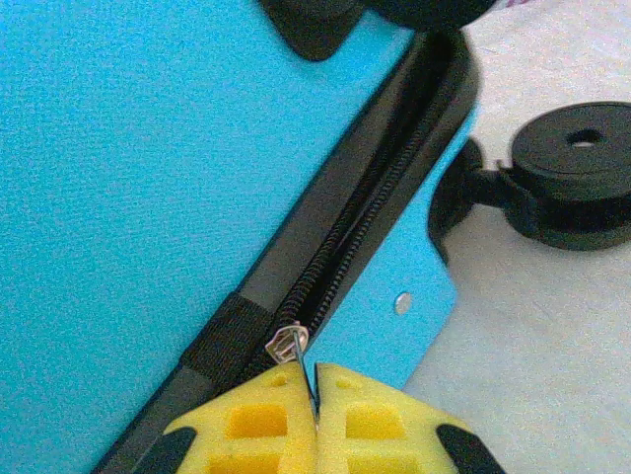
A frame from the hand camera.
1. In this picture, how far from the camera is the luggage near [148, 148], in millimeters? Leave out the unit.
76
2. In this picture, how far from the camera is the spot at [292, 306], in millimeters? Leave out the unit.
104
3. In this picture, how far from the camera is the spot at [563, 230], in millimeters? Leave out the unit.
171
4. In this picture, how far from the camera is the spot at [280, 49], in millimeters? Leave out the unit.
86
